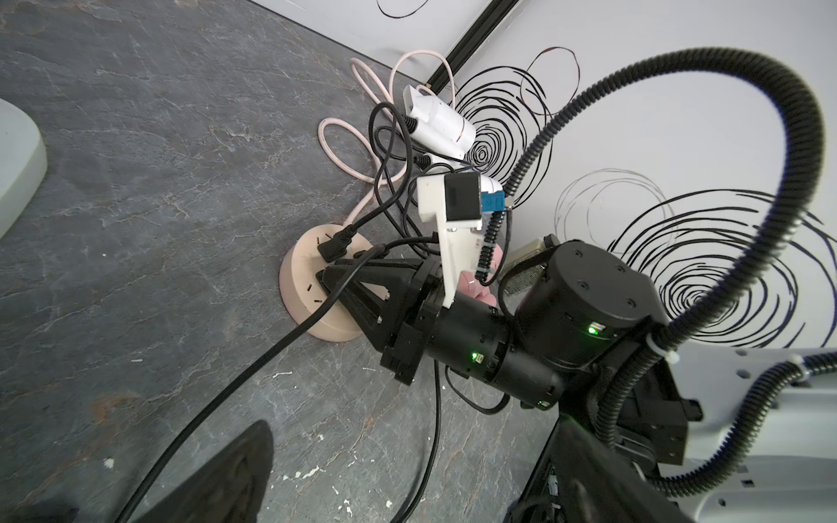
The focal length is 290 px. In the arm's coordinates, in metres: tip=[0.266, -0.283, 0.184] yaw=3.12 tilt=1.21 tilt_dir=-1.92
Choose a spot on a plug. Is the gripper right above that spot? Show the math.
Plug: pixel (332, 249)
Spot straight below the gripper: (250, 460)
Offset right in the picture ≈ 0.016 m
Offset up in the picture ≈ 0.160 m
Picture right, in the arm's axes = (cos(yaw), sin(yaw)) = (cos(3.12), sin(3.12)) = (-1.000, 0.022)
Picture up, in the arm's axes = (-sin(yaw), cos(yaw)) = (-0.022, -1.000)
Move = offset right × picture right + offset up × picture up = 0.016 × (-1.000, 0.022) + 0.160 × (-0.022, -1.000) = (-0.020, -0.160) m
Goal = tip + move = (0.266, -0.283) + (-0.020, -0.160) = (0.246, -0.443) m
Distance to move = √((-0.020)² + (-0.160)²) = 0.161 m
Lined up (within 0.02 m)? 0.161 ≥ 0.02, so no
